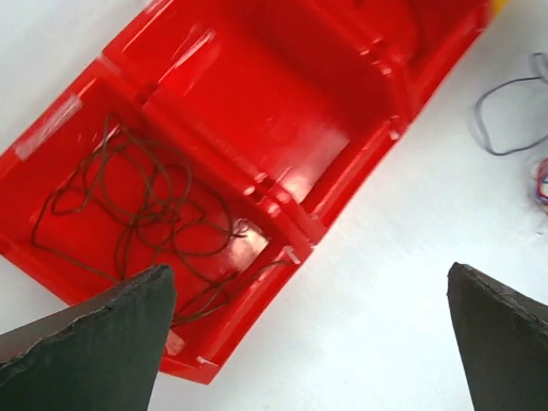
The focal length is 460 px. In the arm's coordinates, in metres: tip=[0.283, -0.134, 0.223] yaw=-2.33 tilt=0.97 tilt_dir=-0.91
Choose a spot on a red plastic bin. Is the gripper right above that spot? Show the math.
Red plastic bin: pixel (285, 86)
Spot straight below the gripper: (263, 264)
Offset right in the image ≈ 0.019 m
Offset up in the image ≈ 0.140 m
Image right, in the arm's axes = (cos(yaw), sin(yaw)) = (cos(-2.33), sin(-2.33)) = (-0.688, -0.725)
Image up, in the arm's axes = (-sin(yaw), cos(yaw)) = (0.725, -0.688)
Move = offset right * image right + offset up * image up = 0.019 * (-0.688, -0.725) + 0.140 * (0.725, -0.688) = (0.088, -0.110) m
Goal = tip + move = (0.283, -0.134) + (0.088, -0.110) = (0.371, -0.244) m
Length of the move = sqrt(0.088^2 + (-0.110)^2) = 0.141 m
Lined up (within 0.02 m)? 0.141 >= 0.02, so no
